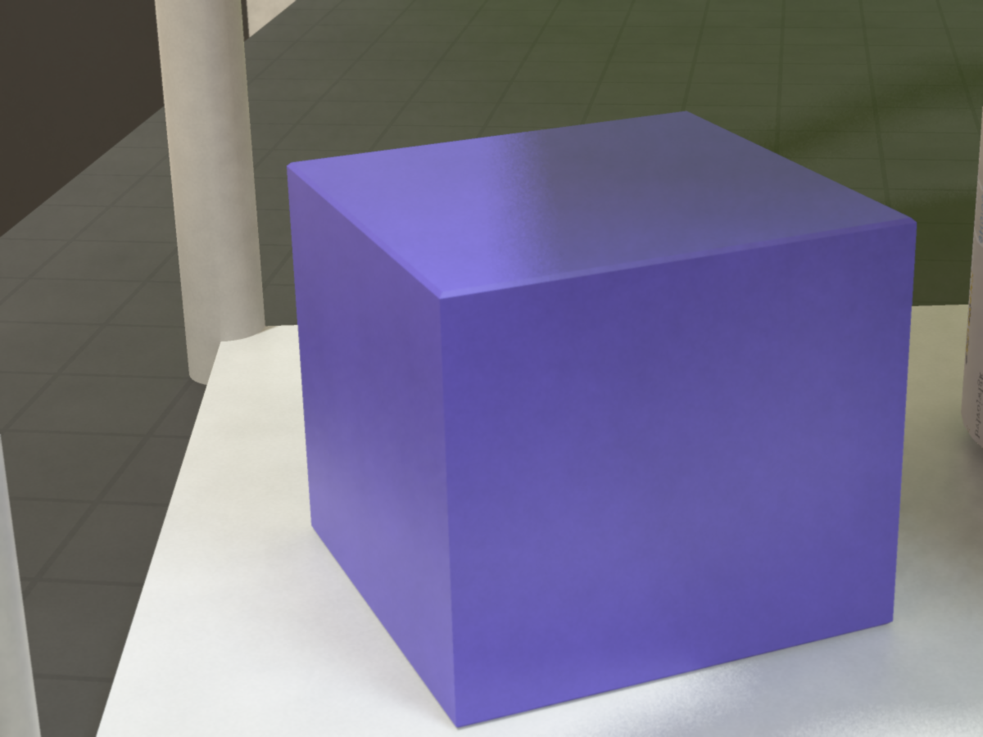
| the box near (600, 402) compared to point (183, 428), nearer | the box near (600, 402) |
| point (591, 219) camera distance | 33.7cm |
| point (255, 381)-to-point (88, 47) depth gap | 119.2cm |
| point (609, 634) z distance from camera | 33.8cm |
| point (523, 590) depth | 32.8cm |
